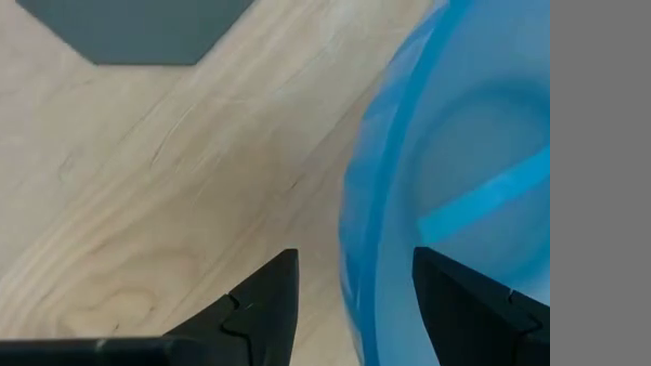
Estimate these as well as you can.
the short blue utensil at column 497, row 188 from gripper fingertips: 8 cm
